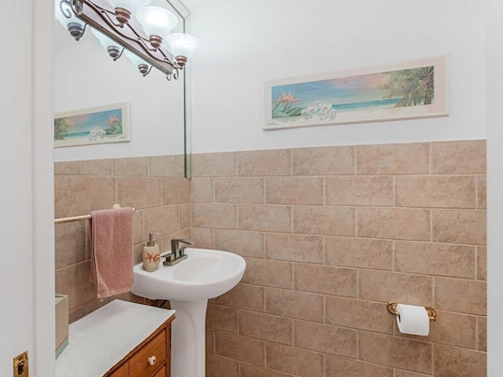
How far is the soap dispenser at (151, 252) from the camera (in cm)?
136.3
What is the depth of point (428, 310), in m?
1.353
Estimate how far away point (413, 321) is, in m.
1.295
